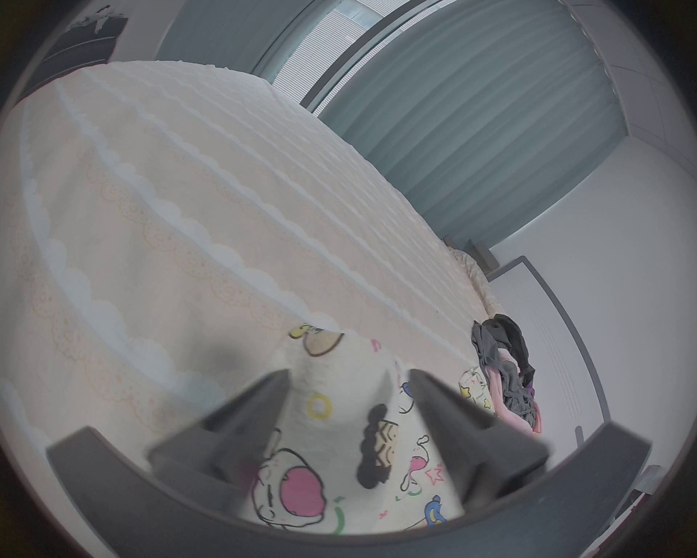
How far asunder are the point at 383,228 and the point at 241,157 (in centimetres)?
27.9

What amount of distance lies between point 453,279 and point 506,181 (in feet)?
3.766

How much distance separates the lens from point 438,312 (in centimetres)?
33.7

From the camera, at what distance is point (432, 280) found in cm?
42.6

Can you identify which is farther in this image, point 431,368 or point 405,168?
point 405,168

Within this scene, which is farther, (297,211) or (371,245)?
(371,245)

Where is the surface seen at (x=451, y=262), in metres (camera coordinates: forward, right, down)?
(0.839, 0.501, -0.079)

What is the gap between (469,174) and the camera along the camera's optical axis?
1.066 meters

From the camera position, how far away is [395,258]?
0.327m

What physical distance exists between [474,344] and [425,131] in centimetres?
121.5

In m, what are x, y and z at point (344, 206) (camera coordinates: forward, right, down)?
(0.297, -0.005, -0.119)

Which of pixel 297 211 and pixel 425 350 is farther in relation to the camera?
pixel 425 350

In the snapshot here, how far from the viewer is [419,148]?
100.9cm

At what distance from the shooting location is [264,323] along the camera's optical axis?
10.8cm

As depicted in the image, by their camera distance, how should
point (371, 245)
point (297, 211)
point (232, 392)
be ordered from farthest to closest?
point (371, 245)
point (297, 211)
point (232, 392)

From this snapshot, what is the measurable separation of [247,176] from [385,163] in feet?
3.910

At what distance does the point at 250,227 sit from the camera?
14.0cm

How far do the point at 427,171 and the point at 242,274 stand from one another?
1.362 meters

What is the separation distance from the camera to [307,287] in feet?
0.492

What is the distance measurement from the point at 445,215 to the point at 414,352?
140.9 centimetres

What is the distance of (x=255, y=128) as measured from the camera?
244 mm

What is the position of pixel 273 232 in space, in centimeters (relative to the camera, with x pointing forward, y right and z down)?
(15.6, -6.5, -4.1)

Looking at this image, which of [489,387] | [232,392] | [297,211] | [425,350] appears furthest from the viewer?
[489,387]
